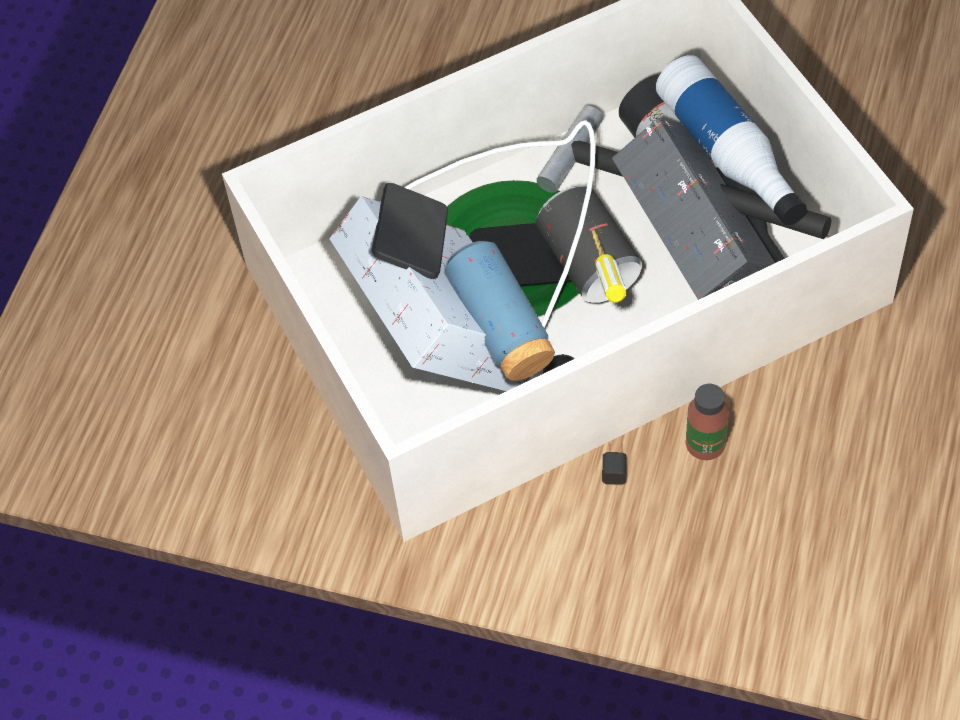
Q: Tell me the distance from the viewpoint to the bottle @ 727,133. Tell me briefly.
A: 2.07 m or so.
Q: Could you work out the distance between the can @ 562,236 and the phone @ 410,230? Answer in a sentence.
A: The distance is about 0.17 m.
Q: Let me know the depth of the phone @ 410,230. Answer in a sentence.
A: I'd estimate 2.00 m.
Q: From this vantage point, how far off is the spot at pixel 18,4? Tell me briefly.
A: 3.36 m.
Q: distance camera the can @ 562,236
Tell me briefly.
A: Close to 2.07 m.
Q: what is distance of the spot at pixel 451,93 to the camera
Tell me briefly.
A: Depth: 2.12 m.
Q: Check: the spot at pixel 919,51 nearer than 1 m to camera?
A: Nope
